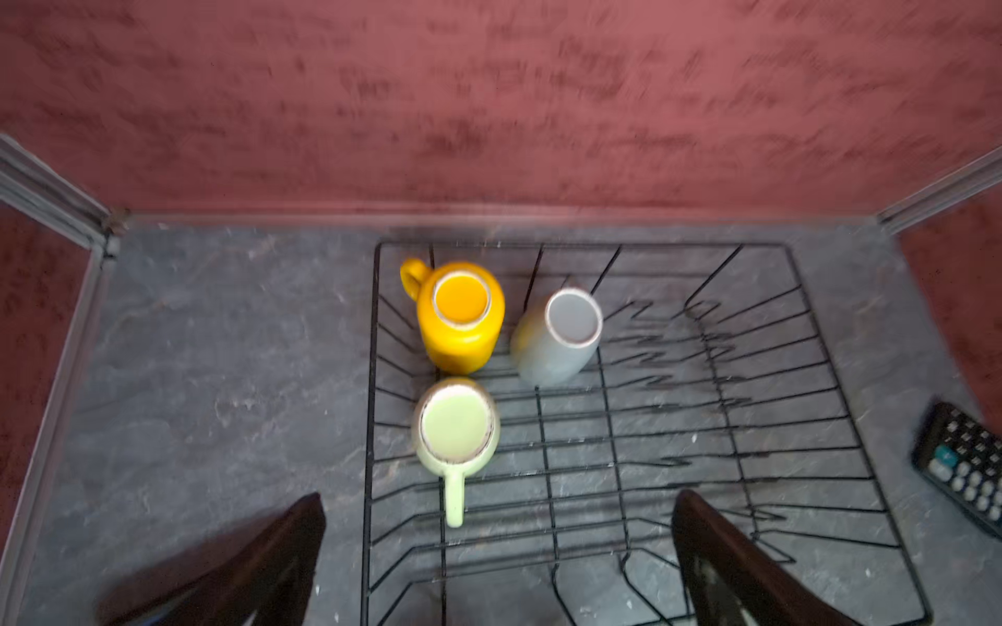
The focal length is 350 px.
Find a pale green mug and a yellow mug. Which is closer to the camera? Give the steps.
Pale green mug: pixel (457, 422), depth ≈ 26.8 cm
Yellow mug: pixel (457, 294), depth ≈ 30.8 cm
Depths: 26.8 < 30.8
Closer to the camera: pale green mug
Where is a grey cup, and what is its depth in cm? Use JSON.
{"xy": [558, 331], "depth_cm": 30.5}
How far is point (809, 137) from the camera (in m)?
0.42
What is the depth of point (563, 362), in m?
0.32
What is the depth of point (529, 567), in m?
0.35
